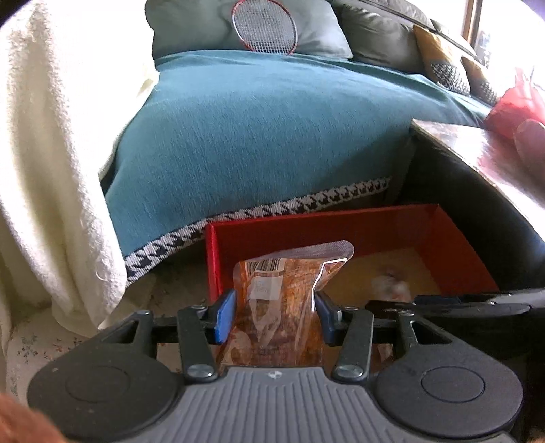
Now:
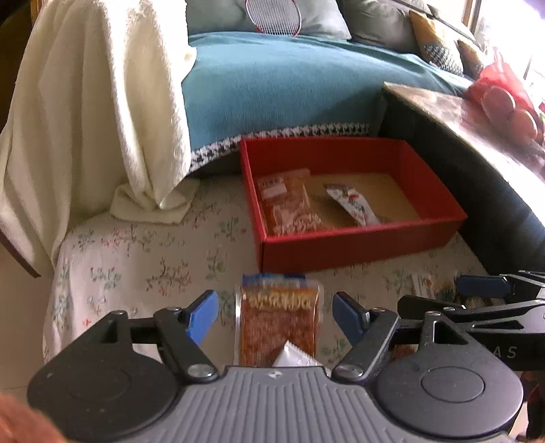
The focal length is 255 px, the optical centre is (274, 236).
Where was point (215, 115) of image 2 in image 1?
[161, 193]
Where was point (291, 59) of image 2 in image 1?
[284, 86]
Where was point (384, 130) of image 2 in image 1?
[407, 185]
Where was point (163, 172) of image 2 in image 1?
[90, 293]
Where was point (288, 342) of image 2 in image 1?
out of view
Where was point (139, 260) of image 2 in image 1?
hidden
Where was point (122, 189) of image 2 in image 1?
hidden
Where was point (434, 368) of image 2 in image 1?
on the gripper
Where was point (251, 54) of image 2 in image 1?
[230, 79]
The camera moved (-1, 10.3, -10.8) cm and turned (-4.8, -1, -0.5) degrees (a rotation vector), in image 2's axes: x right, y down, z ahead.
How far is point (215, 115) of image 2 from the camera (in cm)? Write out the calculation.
Match in image 1: (161, 193)
Lens distortion: too large to triangulate
Estimated depth ≈ 28.9 cm
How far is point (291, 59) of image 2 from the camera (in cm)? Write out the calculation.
Match in image 1: (284, 86)
Lens distortion: too large to triangulate
Estimated depth ≈ 35.2 cm
